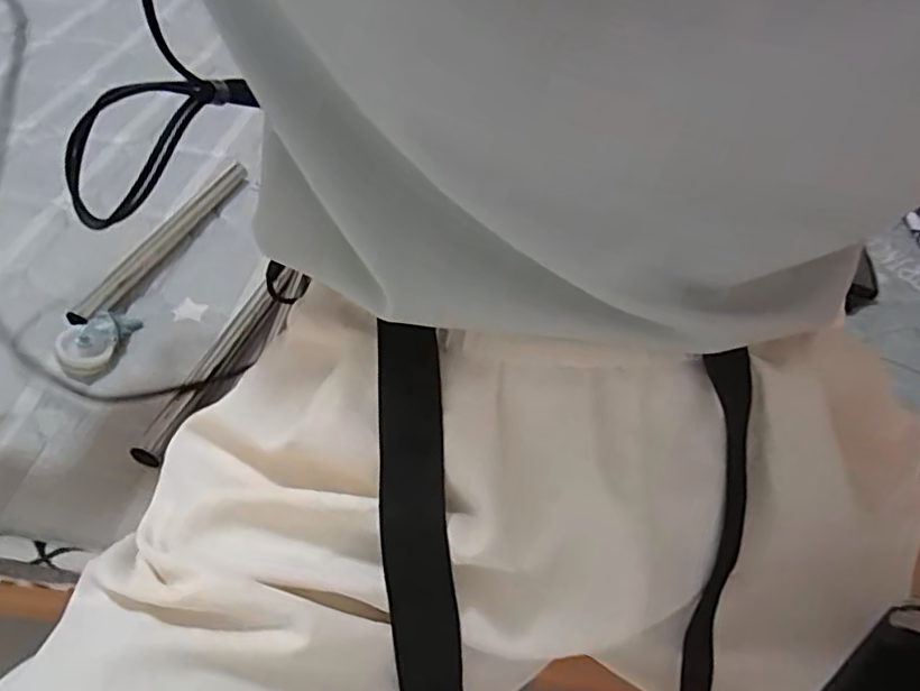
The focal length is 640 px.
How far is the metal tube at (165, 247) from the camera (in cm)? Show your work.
Opposite edges: (82, 318), (242, 165)
Actual size ≈ 20.7 cm
Size in pixels = sqrt((242 - 82)^2 + (318 - 165)^2) = 221 px
Distance from the camera = focal length * actual size / size in pixels = 640 * 20.7 / 221 = 59.9 cm
